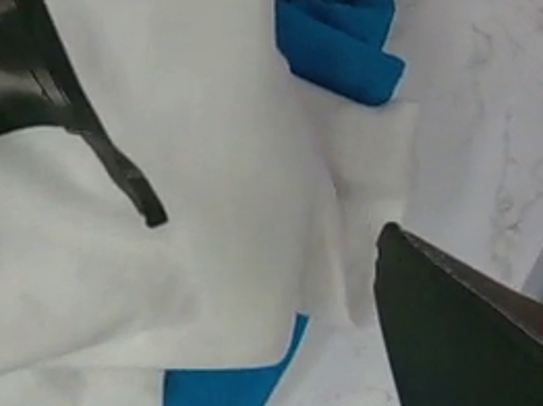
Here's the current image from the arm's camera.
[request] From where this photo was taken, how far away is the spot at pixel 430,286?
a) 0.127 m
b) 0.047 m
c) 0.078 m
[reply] a) 0.127 m
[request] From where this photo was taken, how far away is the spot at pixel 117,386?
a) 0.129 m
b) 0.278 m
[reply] b) 0.278 m
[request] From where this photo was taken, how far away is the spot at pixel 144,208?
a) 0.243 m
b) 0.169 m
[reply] a) 0.243 m
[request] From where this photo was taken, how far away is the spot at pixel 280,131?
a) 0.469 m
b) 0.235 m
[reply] b) 0.235 m
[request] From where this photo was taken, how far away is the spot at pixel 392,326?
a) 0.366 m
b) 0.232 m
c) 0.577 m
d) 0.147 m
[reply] d) 0.147 m
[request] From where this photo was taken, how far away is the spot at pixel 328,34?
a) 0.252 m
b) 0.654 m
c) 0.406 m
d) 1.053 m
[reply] a) 0.252 m
